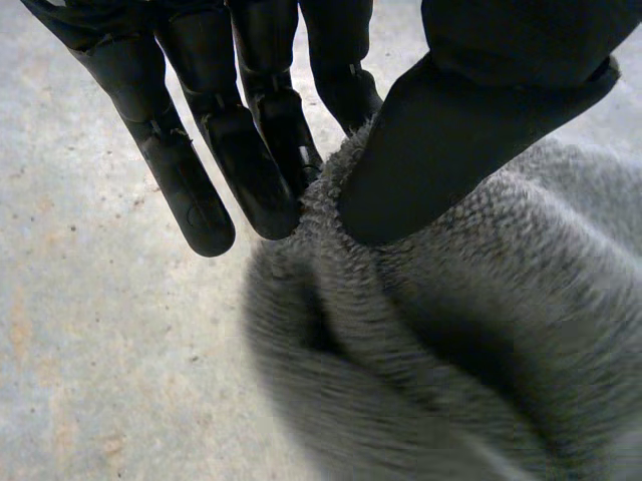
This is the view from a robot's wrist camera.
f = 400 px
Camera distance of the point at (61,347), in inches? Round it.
Approx. 21 inches
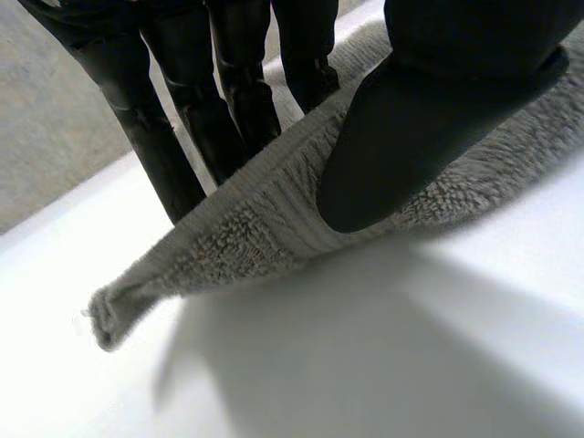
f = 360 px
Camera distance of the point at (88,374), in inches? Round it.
Approx. 10 inches
